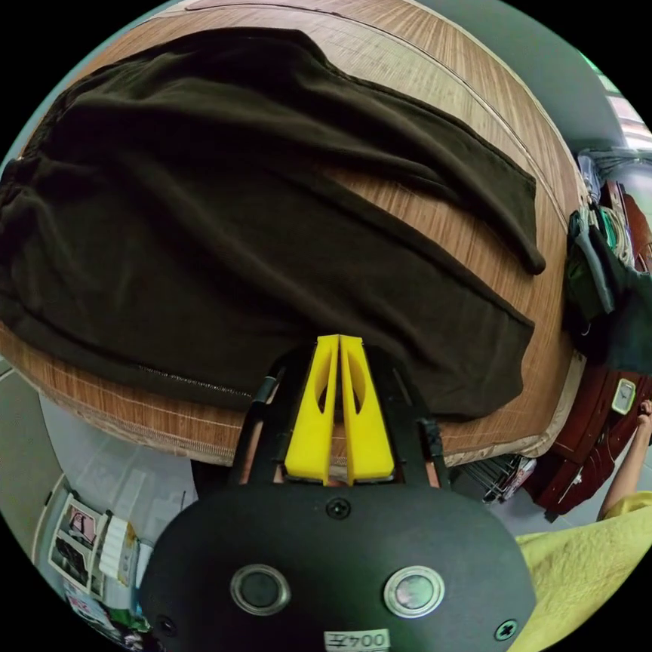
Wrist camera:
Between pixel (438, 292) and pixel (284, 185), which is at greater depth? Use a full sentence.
From the camera's viewpoint, the farther of pixel (438, 292) and pixel (284, 185) is pixel (438, 292).
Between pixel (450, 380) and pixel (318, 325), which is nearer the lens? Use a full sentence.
Weighing pixel (318, 325) against pixel (450, 380) for camera distance, the nearer is pixel (318, 325).
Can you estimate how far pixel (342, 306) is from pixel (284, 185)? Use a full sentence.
The actual distance between pixel (284, 185) and pixel (342, 306) is close to 12.8 cm.
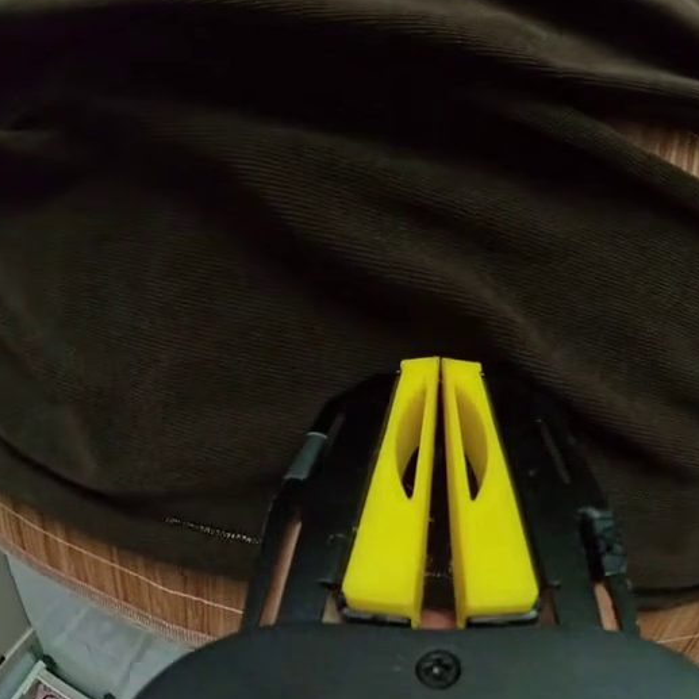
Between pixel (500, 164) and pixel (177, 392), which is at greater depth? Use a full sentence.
From the camera's viewpoint, the farther of pixel (500, 164) and pixel (177, 392) is pixel (177, 392).
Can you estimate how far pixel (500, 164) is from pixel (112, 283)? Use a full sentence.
The actual distance between pixel (112, 283) and pixel (500, 164) is close to 17.6 cm.
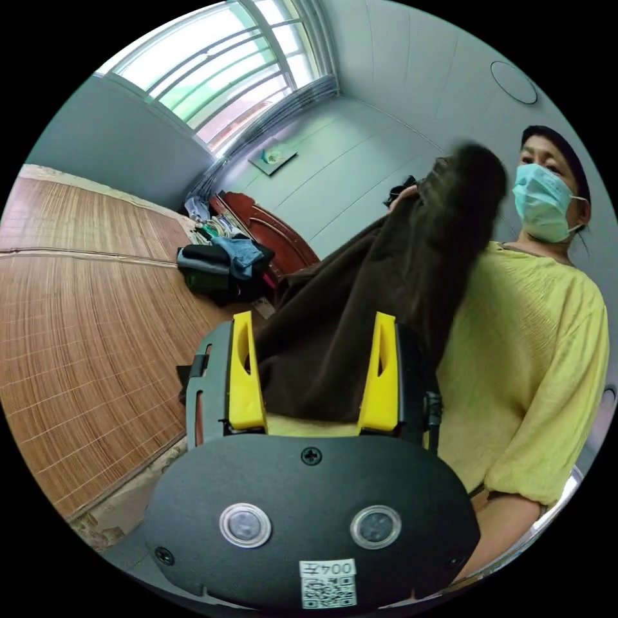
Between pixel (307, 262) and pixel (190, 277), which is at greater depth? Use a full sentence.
From the camera's viewpoint, the farther of pixel (307, 262) and pixel (190, 277) is pixel (307, 262).
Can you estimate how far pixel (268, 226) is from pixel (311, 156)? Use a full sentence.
The actual distance between pixel (311, 156) and pixel (268, 226) is close to 97.4 cm.
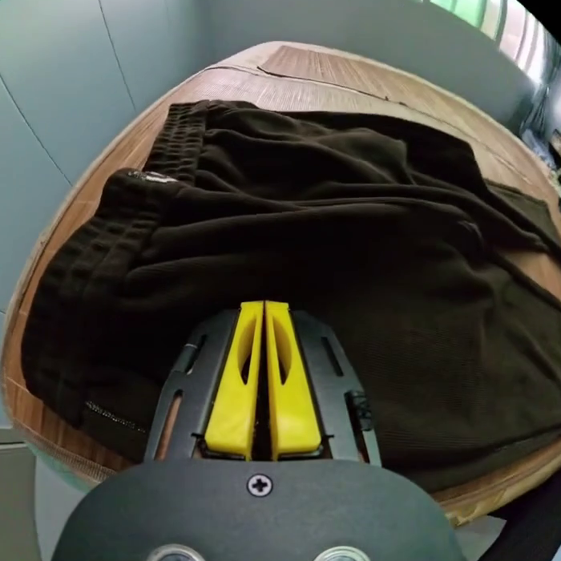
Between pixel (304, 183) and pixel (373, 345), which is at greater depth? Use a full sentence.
From the camera's viewpoint, the farther of pixel (304, 183) and pixel (373, 345) is pixel (304, 183).
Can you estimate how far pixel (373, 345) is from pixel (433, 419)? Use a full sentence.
The actual distance between pixel (433, 419) and pixel (373, 345) is close to 8.0 cm.
